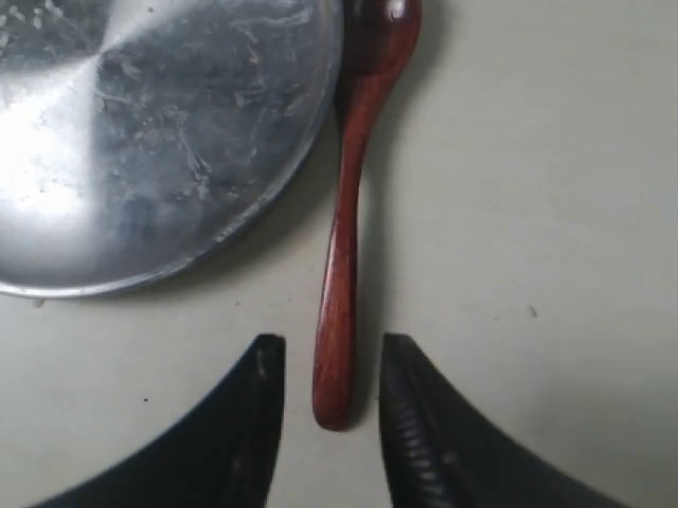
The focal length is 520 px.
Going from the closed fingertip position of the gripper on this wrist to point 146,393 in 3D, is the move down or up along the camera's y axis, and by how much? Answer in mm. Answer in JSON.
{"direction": "down", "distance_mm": 27}

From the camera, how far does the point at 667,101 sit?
0.658 ft

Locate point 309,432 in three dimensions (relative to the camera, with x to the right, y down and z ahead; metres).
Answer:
(-0.010, 0.071, 0.186)

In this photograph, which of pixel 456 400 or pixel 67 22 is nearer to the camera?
pixel 456 400

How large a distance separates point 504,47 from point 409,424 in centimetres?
17.0

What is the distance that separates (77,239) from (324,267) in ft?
0.31

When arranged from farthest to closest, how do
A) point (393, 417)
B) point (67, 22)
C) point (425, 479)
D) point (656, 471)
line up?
1. point (67, 22)
2. point (656, 471)
3. point (393, 417)
4. point (425, 479)

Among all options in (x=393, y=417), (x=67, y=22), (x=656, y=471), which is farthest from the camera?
(x=67, y=22)

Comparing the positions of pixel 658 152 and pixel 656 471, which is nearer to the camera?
pixel 656 471

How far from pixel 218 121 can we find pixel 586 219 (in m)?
0.14

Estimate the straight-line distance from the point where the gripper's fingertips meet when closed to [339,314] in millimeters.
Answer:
62

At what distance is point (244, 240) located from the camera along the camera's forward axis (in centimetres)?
20.1

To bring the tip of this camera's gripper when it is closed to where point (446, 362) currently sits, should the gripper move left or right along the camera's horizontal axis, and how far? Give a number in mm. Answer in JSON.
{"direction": "right", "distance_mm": 39}

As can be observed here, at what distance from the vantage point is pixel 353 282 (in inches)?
7.29

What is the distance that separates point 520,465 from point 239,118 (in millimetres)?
169

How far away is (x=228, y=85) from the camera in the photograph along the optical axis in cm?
21.0

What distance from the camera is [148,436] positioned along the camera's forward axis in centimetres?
18.9

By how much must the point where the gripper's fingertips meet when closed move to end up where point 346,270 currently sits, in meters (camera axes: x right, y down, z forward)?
(0.004, -0.018, 0.065)

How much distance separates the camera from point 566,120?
0.20 meters

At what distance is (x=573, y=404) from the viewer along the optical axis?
0.18 m

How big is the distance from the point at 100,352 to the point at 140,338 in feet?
0.05

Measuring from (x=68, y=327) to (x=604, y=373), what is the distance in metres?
0.20

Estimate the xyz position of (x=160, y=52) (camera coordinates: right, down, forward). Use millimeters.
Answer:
(-72, -74, 215)

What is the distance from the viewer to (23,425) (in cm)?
19.2

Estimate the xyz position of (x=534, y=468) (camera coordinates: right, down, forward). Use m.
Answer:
(0.026, 0.031, 0.069)

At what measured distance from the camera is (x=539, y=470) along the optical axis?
0.07m

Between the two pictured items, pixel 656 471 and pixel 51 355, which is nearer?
pixel 656 471
